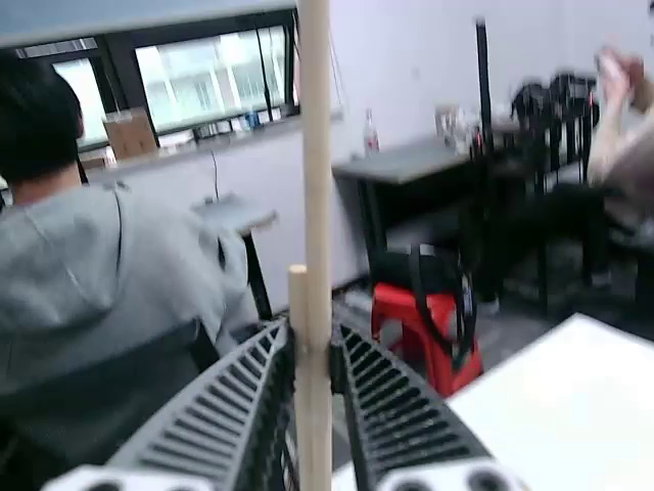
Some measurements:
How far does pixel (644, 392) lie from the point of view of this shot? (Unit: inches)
around 22.3 in
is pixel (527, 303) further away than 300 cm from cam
no
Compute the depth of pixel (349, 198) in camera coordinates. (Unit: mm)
around 2708 mm
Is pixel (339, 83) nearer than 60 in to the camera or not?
no
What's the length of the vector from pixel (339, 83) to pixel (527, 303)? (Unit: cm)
around 158.2 cm
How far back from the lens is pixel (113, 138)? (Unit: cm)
around 217.6 cm
